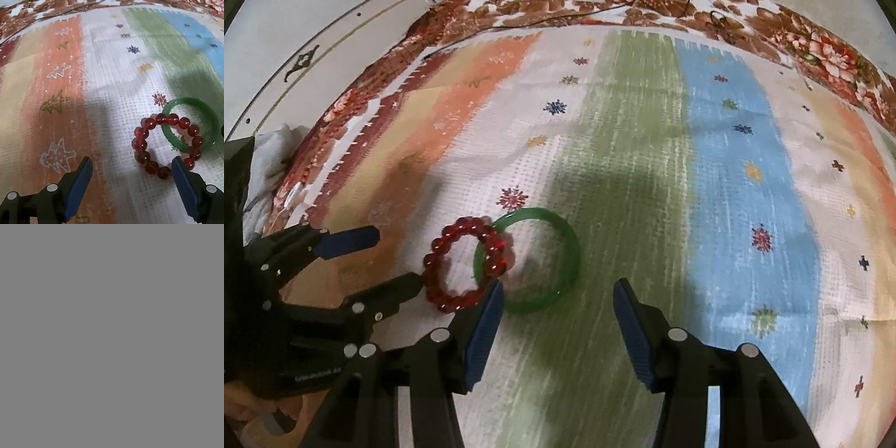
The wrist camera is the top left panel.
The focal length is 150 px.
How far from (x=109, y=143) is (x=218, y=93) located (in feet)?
0.59

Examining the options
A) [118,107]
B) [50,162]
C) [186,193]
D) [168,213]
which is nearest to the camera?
[186,193]

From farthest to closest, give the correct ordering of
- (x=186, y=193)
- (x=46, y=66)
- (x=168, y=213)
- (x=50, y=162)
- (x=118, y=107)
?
(x=46, y=66), (x=118, y=107), (x=50, y=162), (x=168, y=213), (x=186, y=193)

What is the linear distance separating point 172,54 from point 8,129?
288 mm

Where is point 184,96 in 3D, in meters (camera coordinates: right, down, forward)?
(0.097, -0.022, 0.182)

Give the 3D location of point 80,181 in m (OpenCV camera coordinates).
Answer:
(-0.022, 0.045, 0.089)

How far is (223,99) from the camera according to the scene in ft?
0.58

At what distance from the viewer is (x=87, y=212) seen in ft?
0.37

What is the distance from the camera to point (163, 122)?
15.7 centimetres

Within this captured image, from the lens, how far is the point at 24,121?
6.83 inches

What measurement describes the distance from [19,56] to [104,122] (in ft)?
0.89

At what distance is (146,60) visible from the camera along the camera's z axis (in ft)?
0.74

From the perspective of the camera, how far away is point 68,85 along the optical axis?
20.0cm

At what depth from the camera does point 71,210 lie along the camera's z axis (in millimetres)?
66

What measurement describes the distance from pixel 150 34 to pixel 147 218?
0.32 meters

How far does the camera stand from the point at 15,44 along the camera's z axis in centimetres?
31.2

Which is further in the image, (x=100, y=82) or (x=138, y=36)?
(x=138, y=36)

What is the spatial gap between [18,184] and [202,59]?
1.126 feet

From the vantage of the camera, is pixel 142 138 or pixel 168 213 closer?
pixel 168 213

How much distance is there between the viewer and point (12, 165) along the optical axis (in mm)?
140

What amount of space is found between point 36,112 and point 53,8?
0.49 m

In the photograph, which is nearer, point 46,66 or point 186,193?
point 186,193

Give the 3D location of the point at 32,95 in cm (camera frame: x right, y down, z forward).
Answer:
(-11.7, -2.6, 19.7)
